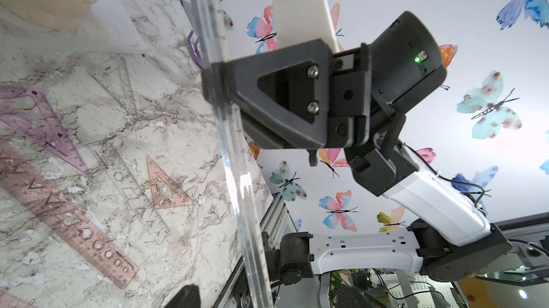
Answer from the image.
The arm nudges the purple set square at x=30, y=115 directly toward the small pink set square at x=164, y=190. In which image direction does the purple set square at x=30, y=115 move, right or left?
Right
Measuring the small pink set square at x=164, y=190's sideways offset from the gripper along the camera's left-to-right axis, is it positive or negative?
Negative
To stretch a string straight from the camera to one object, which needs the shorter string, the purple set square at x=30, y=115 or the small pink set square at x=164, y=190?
The purple set square
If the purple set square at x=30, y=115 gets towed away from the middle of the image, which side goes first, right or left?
Left
